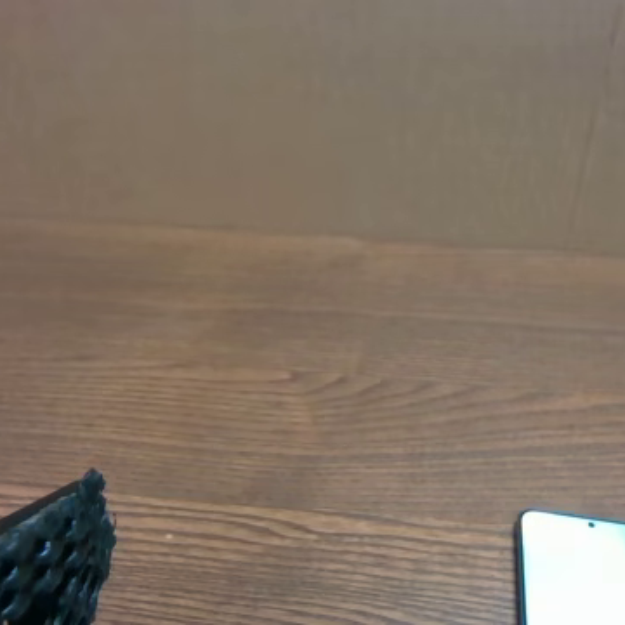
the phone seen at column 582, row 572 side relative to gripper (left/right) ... right
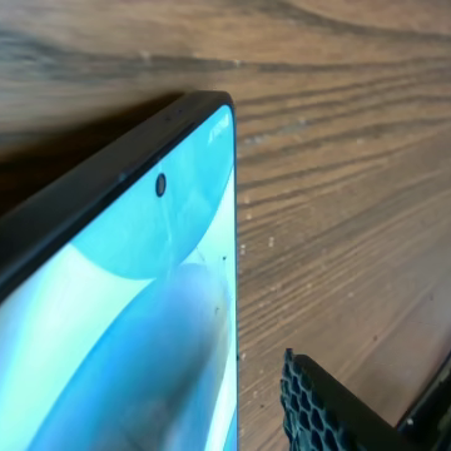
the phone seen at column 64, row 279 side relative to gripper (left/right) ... left
